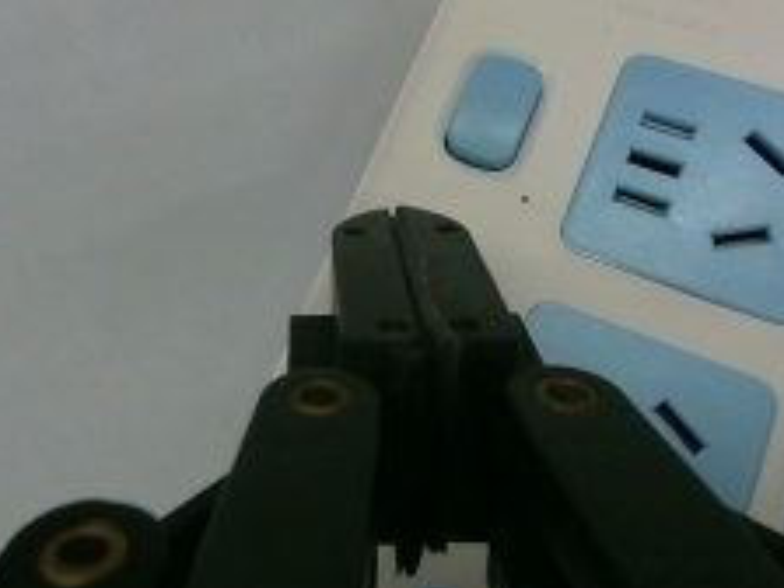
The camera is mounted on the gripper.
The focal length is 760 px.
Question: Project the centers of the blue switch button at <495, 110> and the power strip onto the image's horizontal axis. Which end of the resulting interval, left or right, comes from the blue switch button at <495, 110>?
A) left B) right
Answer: A)

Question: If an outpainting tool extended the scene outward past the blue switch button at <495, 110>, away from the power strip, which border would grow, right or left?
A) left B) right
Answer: A)

